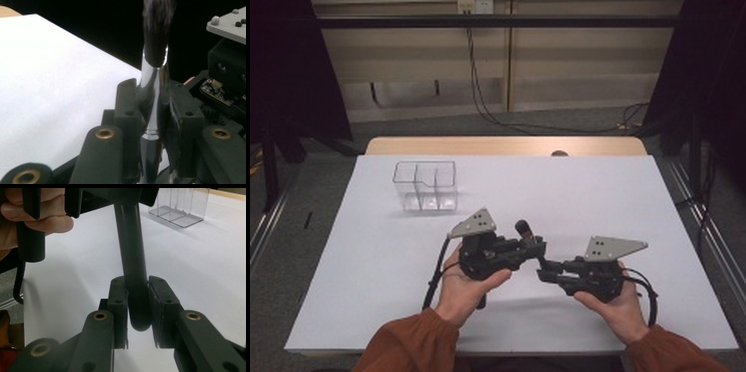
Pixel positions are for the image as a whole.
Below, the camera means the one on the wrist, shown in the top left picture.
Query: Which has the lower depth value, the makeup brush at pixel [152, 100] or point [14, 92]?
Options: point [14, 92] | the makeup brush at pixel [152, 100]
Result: the makeup brush at pixel [152, 100]
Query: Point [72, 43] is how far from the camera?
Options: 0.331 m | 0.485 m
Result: 0.485 m
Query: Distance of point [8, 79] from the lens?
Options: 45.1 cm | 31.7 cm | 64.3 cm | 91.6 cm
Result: 31.7 cm
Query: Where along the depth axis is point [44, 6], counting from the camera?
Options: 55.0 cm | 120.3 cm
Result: 120.3 cm
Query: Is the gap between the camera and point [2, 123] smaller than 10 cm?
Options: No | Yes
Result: No
